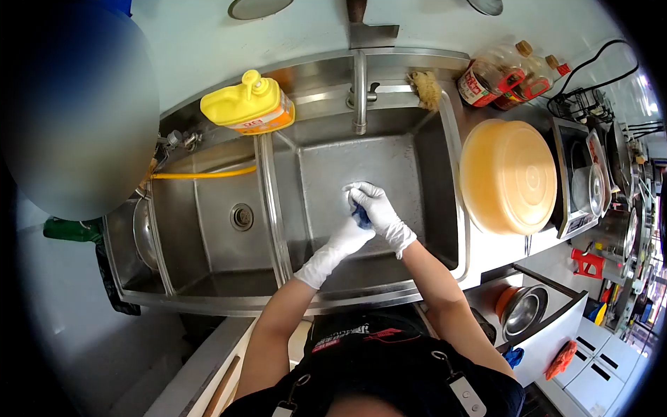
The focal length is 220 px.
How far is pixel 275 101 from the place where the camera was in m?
0.350

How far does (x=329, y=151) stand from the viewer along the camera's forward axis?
0.786 meters

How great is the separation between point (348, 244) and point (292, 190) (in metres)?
0.384

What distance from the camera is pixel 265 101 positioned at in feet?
1.115

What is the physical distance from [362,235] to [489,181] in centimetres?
31.0

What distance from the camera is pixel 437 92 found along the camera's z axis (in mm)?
453

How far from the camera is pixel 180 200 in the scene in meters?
0.731

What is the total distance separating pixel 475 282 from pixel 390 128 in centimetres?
58.0

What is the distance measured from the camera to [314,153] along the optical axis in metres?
0.783

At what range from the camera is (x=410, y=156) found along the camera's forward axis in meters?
0.759

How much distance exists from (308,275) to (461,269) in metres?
0.421

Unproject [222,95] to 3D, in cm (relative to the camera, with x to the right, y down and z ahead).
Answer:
(-20.1, -20.3, 31.2)

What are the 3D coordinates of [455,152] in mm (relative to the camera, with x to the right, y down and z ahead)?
(315, -152, 485)

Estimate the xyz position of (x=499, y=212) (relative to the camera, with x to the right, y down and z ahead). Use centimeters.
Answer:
(38.2, 0.4, 39.3)

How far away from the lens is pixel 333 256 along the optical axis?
0.389 meters

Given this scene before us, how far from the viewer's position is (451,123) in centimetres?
47.8

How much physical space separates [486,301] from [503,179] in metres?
1.262

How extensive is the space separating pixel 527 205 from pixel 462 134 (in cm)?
27.5
